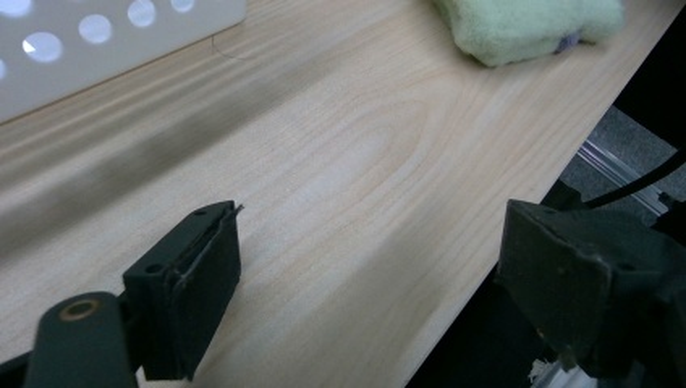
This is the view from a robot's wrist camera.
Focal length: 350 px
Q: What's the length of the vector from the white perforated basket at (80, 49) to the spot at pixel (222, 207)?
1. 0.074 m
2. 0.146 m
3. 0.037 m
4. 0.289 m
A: 1
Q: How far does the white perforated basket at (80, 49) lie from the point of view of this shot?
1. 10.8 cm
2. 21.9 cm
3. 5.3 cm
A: 1
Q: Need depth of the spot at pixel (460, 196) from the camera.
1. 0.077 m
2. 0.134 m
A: 2
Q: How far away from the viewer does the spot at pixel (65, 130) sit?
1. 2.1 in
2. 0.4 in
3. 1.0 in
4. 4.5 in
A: 4
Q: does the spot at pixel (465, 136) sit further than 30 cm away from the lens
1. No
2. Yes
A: 1
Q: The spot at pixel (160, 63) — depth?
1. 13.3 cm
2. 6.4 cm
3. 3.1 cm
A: 1
